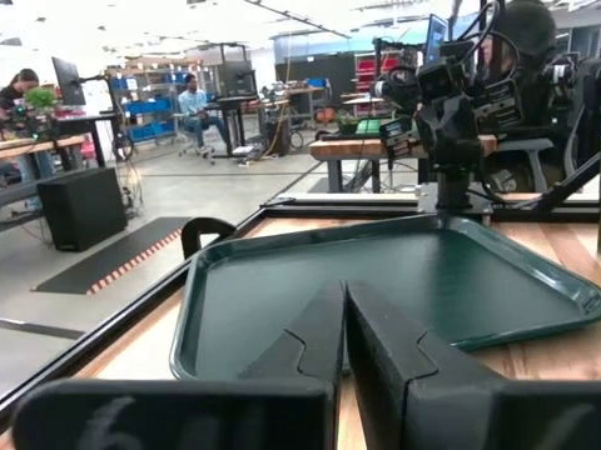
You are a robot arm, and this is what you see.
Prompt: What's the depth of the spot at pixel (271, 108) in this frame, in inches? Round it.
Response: about 224 in

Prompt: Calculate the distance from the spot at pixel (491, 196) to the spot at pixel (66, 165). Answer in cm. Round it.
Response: about 406 cm

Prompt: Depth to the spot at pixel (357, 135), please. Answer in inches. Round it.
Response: about 75 in

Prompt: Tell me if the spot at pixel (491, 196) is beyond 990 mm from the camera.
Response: no

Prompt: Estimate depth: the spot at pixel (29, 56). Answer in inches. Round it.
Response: about 188 in

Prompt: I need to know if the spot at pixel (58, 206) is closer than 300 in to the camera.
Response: yes

